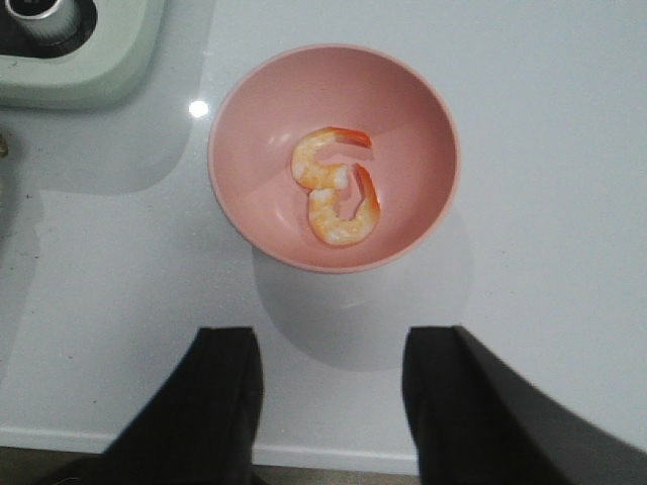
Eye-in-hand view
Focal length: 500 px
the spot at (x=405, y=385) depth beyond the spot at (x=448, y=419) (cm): 2.7
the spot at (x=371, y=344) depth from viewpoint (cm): 29.6
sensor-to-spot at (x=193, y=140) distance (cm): 33.4
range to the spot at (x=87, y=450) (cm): 27.5
